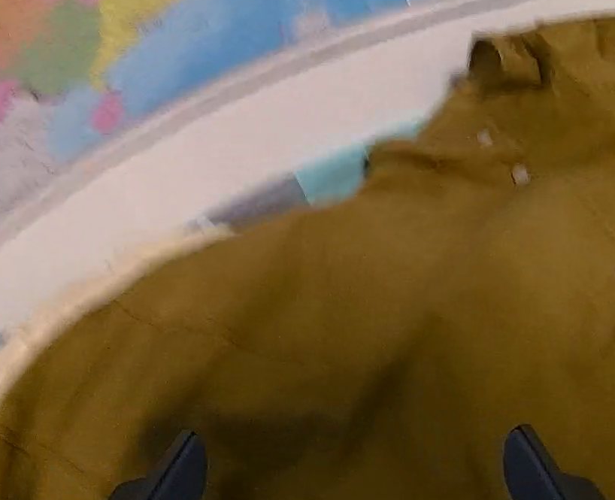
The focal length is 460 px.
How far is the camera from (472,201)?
319mm

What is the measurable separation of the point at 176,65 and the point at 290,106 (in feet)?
0.360

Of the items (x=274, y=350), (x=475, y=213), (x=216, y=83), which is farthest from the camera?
(x=216, y=83)

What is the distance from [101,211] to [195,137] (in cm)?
11.5

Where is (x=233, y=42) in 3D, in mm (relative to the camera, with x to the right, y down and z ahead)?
(-65, -179, 366)

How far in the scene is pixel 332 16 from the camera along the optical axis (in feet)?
1.221

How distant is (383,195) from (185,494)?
0.277 m

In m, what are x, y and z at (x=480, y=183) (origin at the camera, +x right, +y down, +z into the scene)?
(0.130, -0.053, 0.332)

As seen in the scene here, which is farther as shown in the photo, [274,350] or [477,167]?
[477,167]

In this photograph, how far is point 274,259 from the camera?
278mm

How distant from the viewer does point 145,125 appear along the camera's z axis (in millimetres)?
384

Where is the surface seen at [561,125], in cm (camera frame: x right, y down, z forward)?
(20.3, -10.8, 32.6)

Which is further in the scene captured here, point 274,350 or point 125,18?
point 125,18

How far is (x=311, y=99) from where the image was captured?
40.8cm

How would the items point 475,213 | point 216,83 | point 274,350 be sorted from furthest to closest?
1. point 216,83
2. point 475,213
3. point 274,350

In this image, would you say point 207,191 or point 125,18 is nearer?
point 125,18

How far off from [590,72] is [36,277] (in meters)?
0.553

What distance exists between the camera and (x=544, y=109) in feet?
1.101

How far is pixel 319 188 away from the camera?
435 millimetres

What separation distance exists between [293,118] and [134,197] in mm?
164

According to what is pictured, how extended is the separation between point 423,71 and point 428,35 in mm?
36

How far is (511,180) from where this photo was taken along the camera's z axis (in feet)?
1.088

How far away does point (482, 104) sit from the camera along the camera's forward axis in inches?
14.42
